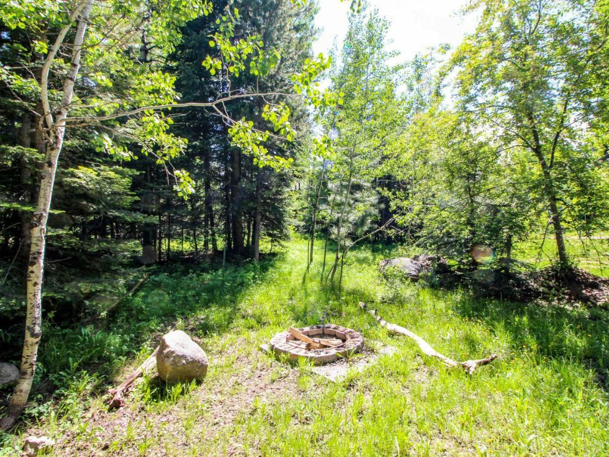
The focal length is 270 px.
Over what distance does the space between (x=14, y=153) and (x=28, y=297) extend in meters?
2.40

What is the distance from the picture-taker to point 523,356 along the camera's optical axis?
4014 mm

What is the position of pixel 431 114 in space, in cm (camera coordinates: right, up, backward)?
(402, 359, -836)

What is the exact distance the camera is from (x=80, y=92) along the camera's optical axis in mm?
5249

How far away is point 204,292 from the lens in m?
8.10

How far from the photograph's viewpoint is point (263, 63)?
10.4 ft

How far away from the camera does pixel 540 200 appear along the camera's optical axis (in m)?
6.24

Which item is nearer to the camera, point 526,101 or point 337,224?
point 526,101

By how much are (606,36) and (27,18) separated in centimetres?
1005

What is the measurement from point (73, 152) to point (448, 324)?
8.31m

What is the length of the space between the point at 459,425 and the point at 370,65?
351 inches

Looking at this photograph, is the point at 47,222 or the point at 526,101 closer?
the point at 47,222

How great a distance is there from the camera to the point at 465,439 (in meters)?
2.70

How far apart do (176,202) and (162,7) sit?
8084 mm

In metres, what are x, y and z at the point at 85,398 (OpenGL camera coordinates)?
(-3.04, -2.39, -3.98)

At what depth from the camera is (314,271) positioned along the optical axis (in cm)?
1062

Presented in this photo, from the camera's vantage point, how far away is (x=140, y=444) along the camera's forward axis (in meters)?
3.01

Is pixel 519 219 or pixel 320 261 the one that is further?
pixel 320 261

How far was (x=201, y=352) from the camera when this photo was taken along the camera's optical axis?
14.4 ft

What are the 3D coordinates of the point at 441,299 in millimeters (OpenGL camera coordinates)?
(3720, -1929, -7173)

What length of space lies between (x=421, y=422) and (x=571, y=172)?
21.7 feet

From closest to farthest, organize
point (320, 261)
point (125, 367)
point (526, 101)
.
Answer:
point (125, 367)
point (526, 101)
point (320, 261)

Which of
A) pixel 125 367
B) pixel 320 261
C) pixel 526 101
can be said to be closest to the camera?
pixel 125 367
